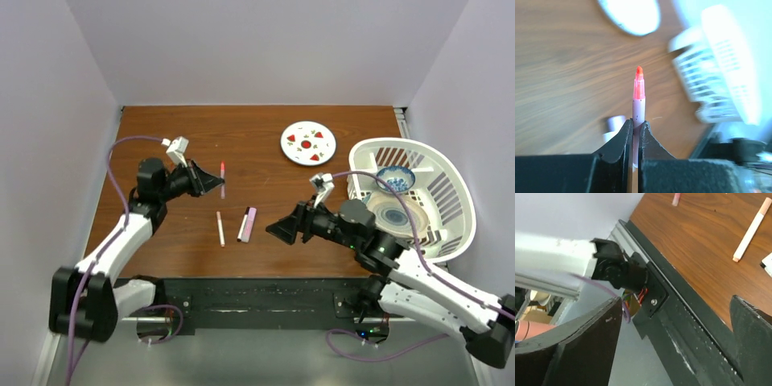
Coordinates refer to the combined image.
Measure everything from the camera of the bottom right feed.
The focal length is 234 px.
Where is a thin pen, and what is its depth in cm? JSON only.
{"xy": [752, 229], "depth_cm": 40.2}
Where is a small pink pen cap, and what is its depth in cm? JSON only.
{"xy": [676, 198], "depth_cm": 58.8}
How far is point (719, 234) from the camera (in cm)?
46.1
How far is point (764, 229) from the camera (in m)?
0.39
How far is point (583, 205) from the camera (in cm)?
68.6
